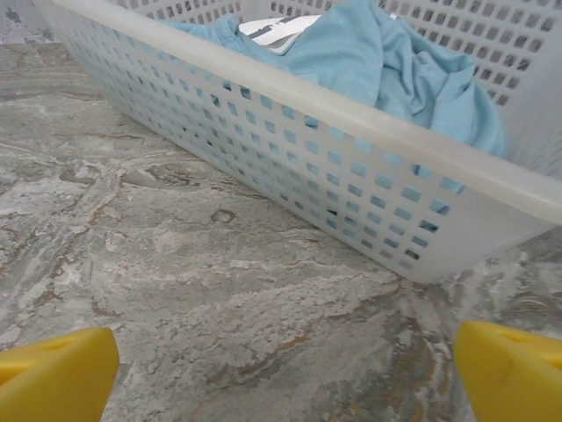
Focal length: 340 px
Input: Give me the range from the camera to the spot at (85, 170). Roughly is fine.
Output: 0.23 m
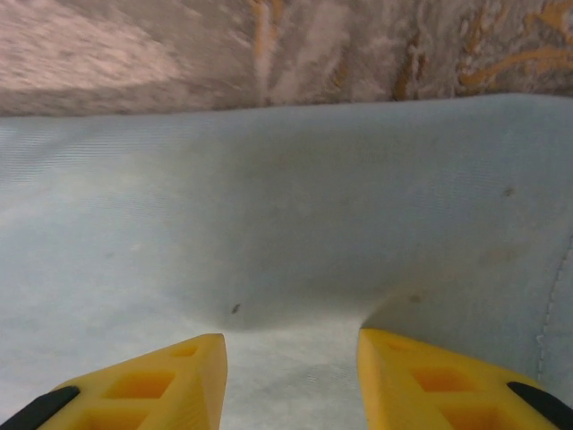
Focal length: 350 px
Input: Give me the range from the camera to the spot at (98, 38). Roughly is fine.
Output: 0.09 m
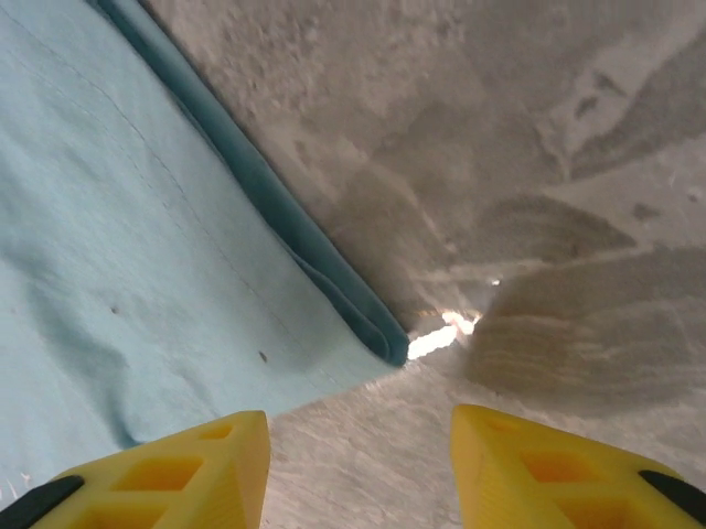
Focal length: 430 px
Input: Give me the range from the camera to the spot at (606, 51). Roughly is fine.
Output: 0.06 m
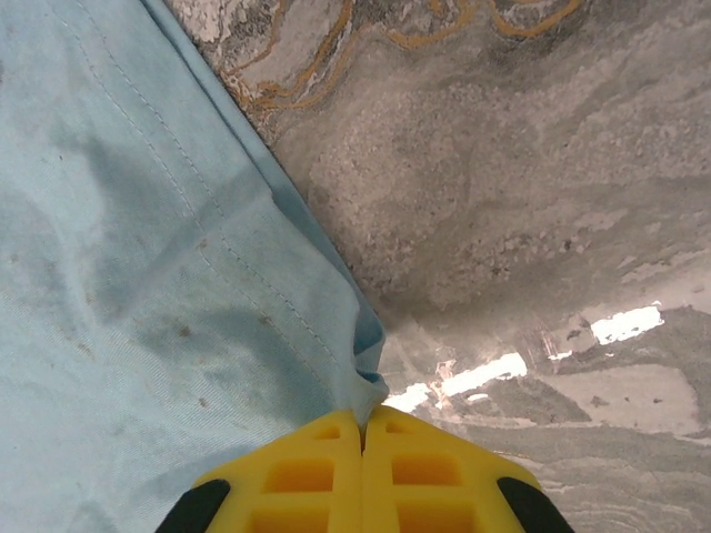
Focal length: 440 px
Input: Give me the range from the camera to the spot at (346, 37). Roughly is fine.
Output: 0.10 m
